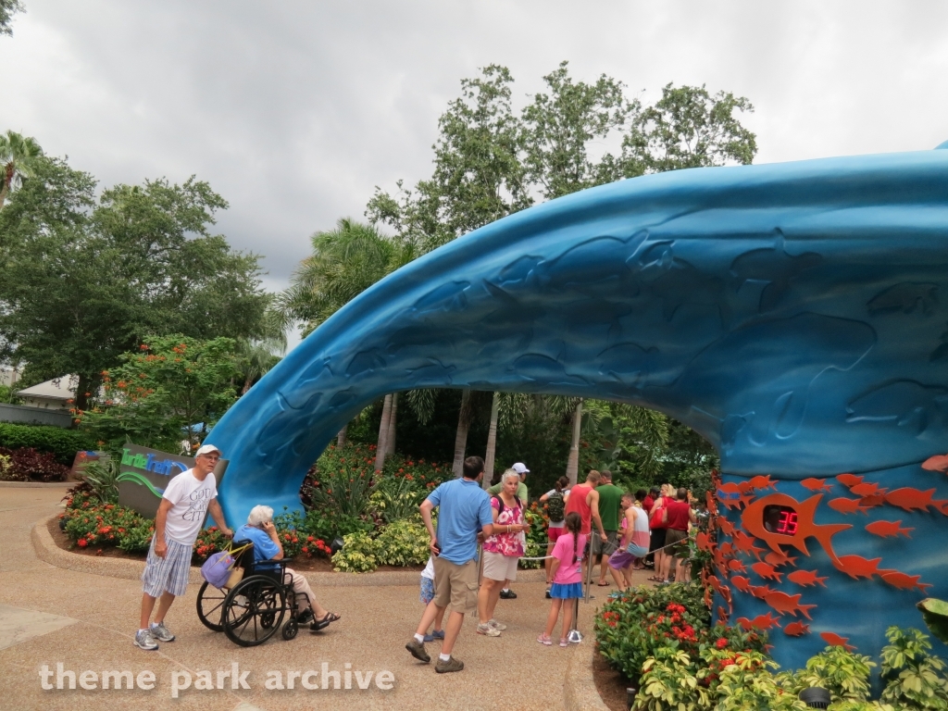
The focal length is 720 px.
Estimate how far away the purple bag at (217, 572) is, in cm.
552.0
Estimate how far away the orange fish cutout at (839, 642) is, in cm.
466.4
